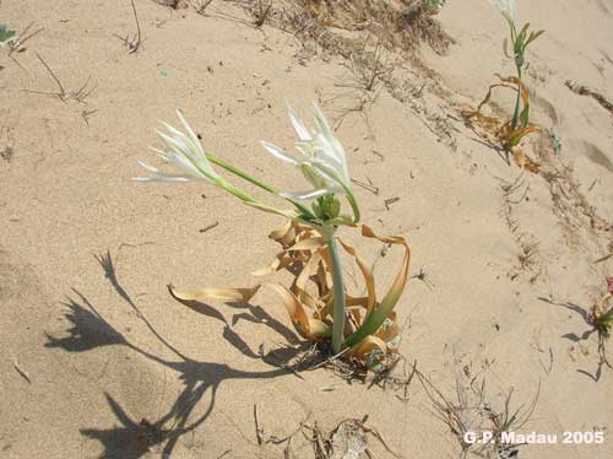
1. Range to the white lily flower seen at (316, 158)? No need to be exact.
Maybe 0.82 m.
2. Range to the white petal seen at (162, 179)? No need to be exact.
Maybe 0.82 m.
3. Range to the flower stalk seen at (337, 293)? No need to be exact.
Maybe 0.98 m.
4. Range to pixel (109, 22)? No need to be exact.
Maybe 1.40 m.
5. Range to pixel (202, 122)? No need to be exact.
Maybe 1.31 m.
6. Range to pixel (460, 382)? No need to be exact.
Maybe 1.15 m.
